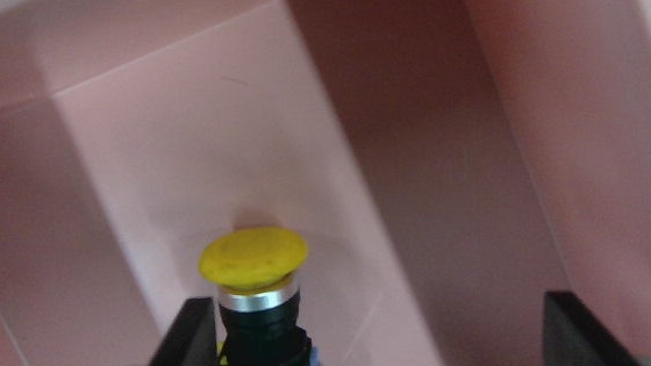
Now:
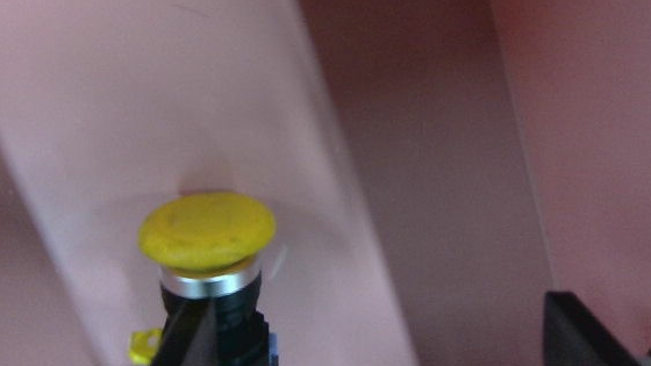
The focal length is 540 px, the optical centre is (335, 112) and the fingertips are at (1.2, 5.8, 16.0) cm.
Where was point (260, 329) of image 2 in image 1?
[302, 340]
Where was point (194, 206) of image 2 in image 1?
[243, 237]
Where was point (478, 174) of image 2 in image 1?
[488, 198]
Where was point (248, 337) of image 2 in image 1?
[290, 346]
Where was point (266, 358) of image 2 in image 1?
[307, 365]
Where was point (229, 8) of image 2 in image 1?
[263, 77]
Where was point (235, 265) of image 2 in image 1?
[275, 284]
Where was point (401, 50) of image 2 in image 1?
[410, 100]
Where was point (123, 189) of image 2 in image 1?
[190, 226]
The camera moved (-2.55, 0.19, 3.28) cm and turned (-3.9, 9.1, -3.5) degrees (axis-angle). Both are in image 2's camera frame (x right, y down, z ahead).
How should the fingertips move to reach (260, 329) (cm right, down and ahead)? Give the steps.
Same point in image 1: (302, 340)
Lens distortion: small
Corrected for the turn = (302, 340) rotated by (3.9, -9.1, 3.5) degrees = (203, 298)
Disparity in x = 203 - 260 = -57 px
Pixels from centre = 203 - 335 = -132 px
Depth = (focal length · move right - pixels from centre · move ahead) / disparity = (540 · (-2.55) - (-132) · 3.28) / (-57) = (-1377 - (-432.96)) / (-57) = -944.04 / (-57) = 16.6 cm
Right of the camera = (x - centre x) · depth / focal length = (260 - 335) · 16.6 / 540 = -2.3 cm
Down from the camera = (y - centre y) · depth / focal length = (329 - 112) · 16.6 / 540 = 6.7 cm
From the fingertips = (right, down, depth) - fingertips = (-2.3, 6.7, 16.6) - (1.2, 5.8, 16.0) = (-3.5, 0.9, 0.6) cm
Would closing now pinch that exact spot? maybe
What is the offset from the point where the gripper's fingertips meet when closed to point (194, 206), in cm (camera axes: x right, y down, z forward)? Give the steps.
Same point in image 1: (243, 237)
Lens distortion: small
Corrected for the turn = (243, 237) rotated by (3.9, -9.1, 3.5) degrees = (147, 194)
Disparity in x = 147 - 194 = -47 px
Pixels from centre = 147 - 335 = -188 px
Depth = (focal length · move right - pixels from centre · move ahead) / disparity = (540 · (-2.55) - (-188) · 3.28) / (-47) = (-1377 - (-616.64)) / (-47) = -760.36 / (-47) = 16.2 cm
Right of the camera = (x - centre x) · depth / focal length = (194 - 335) · 16.2 / 540 = -4.2 cm
Down from the camera = (y - centre y) · depth / focal length = (206 - 112) · 16.2 / 540 = 2.8 cm
From the fingertips = (right, down, depth) - fingertips = (-4.2, 2.8, 16.2) - (1.2, 5.8, 16.0) = (-5.4, -3.0, 0.2) cm
Would closing now pinch that exact spot? no
